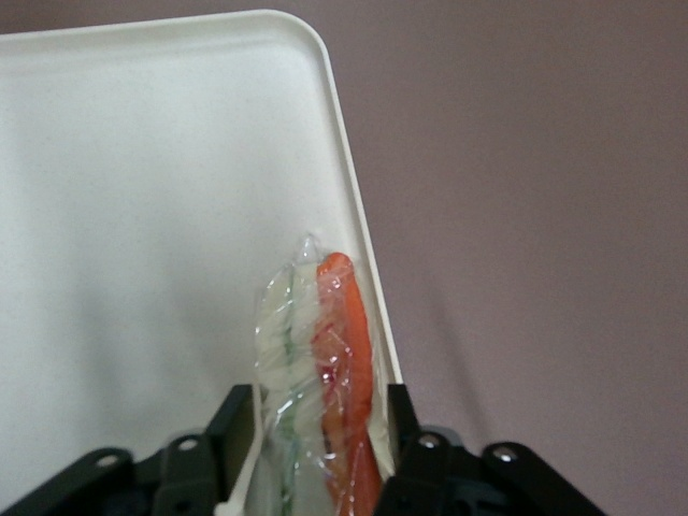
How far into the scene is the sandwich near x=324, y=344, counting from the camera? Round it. 18 centimetres
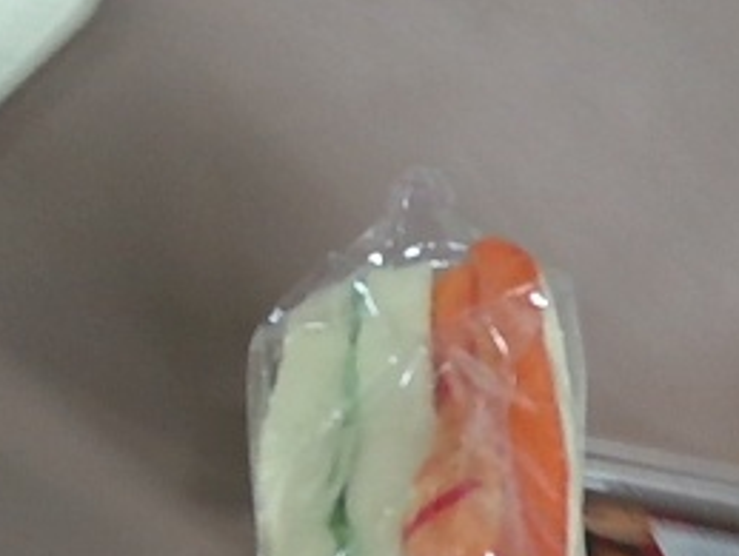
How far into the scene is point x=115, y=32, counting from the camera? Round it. 44 centimetres
